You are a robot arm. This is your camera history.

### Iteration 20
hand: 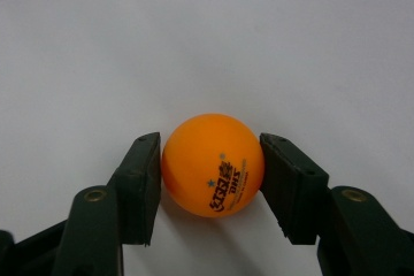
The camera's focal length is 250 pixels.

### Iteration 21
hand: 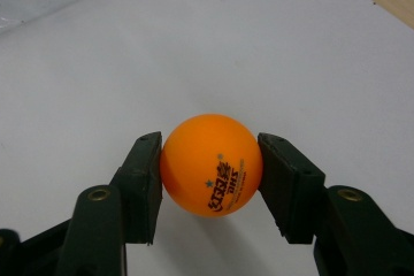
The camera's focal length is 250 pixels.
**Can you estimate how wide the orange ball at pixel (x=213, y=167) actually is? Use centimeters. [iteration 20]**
3.3 cm wide.

